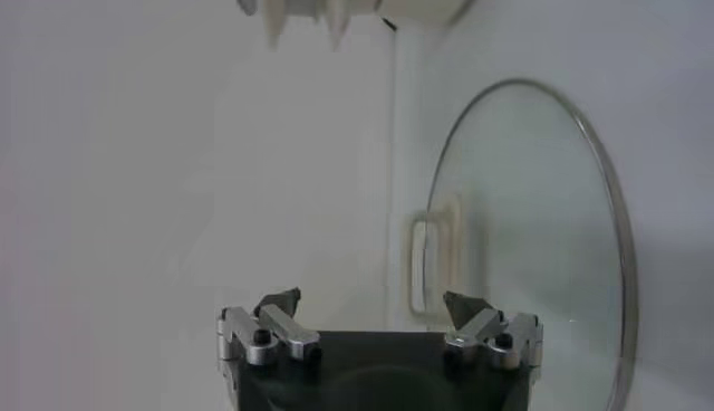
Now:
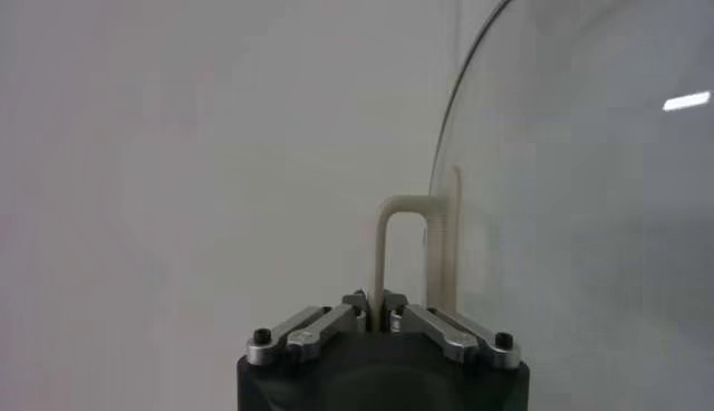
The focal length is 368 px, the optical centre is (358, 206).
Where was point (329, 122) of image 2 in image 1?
[278, 150]
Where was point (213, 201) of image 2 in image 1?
[170, 221]
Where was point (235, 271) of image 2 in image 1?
[190, 285]
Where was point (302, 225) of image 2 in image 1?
[253, 242]
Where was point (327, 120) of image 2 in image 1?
[276, 148]
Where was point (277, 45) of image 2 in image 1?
[231, 81]
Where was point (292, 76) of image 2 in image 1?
[245, 109]
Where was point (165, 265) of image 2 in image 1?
[122, 280]
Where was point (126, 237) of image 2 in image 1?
[83, 255]
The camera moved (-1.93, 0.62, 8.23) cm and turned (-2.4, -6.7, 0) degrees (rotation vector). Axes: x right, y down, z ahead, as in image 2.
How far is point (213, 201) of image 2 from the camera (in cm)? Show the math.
Match in image 1: (170, 221)
Lens distortion: small
Corrected for the turn = (170, 221) rotated by (2.4, 6.7, 0) degrees = (222, 205)
Disparity in x = 222 − 213 = 9 px, too small to triangulate
Depth by eye ≈ 56.2 cm
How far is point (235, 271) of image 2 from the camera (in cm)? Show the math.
Match in image 1: (190, 285)
Lens distortion: small
Corrected for the turn = (190, 285) rotated by (2.4, 6.7, 0) degrees = (241, 266)
Disparity in x = 241 − 235 = 6 px, too small to triangulate
Depth by eye ≈ 56.1 cm
